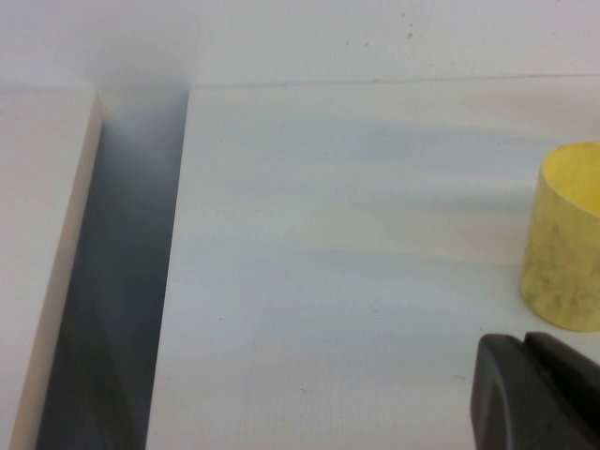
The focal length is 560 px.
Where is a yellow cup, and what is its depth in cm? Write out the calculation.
Position in the image: (567, 247)
Endpoints: (560, 146), (560, 326)
Apparent span = 326 − 146 = 180 px
Physical span ≈ 10.2 cm
Depth = focal length × physical span / apparent span = 560 × 10.2 / 180 = 31.7 cm
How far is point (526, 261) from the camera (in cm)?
33.7
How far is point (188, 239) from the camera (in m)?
0.400
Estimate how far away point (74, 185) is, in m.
0.471
